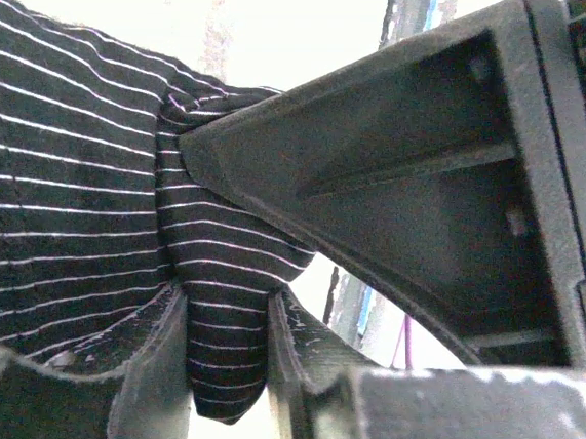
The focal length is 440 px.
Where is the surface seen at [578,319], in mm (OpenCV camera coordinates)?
(50, 18, 82)

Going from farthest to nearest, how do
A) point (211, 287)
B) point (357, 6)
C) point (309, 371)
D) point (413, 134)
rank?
point (357, 6)
point (211, 287)
point (413, 134)
point (309, 371)

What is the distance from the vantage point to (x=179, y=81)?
0.12 meters

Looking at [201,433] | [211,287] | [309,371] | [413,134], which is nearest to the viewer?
[309,371]

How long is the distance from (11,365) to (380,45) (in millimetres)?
253

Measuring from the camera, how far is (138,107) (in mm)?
105

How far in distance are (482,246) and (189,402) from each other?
0.287 feet

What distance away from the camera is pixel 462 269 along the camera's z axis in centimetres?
10.0

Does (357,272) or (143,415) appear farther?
(357,272)

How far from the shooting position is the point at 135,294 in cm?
11.0

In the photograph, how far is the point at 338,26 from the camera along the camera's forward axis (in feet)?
0.67

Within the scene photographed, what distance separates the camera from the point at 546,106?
0.07 meters

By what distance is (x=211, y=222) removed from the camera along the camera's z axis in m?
0.12

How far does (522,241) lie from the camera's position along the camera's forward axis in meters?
0.09

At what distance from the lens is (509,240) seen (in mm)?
93

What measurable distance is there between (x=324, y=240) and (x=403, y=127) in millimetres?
32

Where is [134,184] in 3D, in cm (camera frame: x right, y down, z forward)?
(-3.8, -0.9, 10.4)

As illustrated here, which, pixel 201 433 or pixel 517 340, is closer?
pixel 517 340

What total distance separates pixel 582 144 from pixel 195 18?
103mm

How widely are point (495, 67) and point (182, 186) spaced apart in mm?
74

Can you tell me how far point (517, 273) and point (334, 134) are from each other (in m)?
0.05

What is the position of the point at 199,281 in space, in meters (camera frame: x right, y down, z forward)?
(-0.025, 0.016, 0.115)
